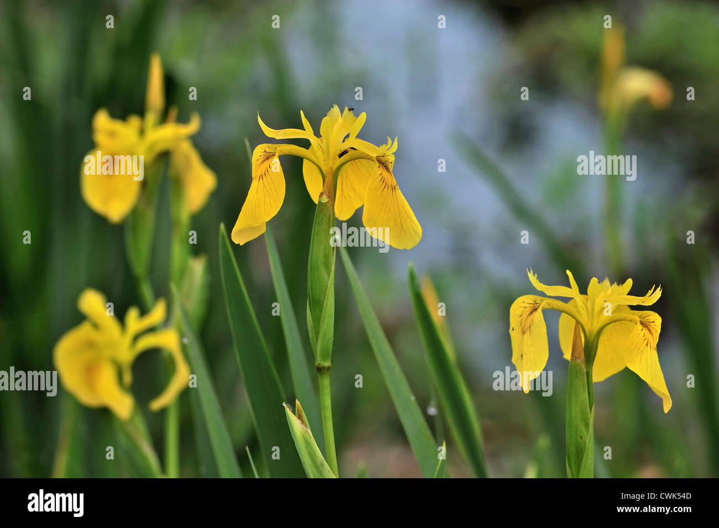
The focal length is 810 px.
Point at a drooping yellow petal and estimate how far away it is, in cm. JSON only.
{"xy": [261, 194], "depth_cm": 39.2}
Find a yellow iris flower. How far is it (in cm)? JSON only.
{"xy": [331, 179], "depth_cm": 39.5}
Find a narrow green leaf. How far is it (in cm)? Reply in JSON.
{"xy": [256, 371], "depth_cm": 44.0}
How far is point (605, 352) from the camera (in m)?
0.43
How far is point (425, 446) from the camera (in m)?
0.46
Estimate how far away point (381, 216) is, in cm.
39.6
